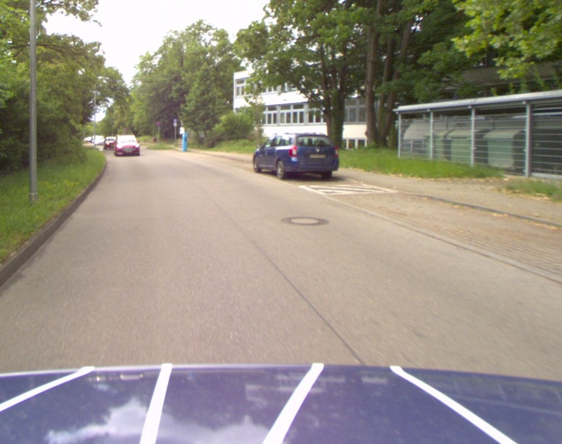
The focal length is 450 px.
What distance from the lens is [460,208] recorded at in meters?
10.6

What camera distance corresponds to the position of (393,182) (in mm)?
15244

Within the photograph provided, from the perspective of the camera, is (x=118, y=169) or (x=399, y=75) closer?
(x=118, y=169)

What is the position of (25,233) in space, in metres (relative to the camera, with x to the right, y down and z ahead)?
(-3.78, 0.25, 6.08)

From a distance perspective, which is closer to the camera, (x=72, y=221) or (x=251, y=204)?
(x=72, y=221)

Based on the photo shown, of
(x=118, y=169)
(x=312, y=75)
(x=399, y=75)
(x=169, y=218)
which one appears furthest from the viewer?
(x=312, y=75)

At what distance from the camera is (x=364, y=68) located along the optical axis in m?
29.2

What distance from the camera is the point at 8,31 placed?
20.6ft

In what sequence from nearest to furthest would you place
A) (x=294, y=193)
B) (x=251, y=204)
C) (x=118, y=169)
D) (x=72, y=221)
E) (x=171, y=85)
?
(x=72, y=221)
(x=251, y=204)
(x=294, y=193)
(x=118, y=169)
(x=171, y=85)

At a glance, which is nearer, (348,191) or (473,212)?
(473,212)

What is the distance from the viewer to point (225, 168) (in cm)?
2147

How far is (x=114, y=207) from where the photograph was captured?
9863 mm

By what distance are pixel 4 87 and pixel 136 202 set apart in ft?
16.0

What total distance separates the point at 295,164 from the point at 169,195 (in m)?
4.06

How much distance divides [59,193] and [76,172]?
527 centimetres

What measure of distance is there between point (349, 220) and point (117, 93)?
144 feet

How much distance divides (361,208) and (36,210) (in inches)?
266

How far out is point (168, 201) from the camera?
35.6 feet

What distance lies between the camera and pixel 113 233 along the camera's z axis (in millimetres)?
7353

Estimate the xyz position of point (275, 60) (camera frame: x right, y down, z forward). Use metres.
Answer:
(-0.38, -10.48, 28.72)

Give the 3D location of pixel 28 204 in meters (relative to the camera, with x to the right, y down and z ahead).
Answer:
(-4.72, -0.23, 7.64)

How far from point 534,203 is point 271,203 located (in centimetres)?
548

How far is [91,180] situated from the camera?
13094mm
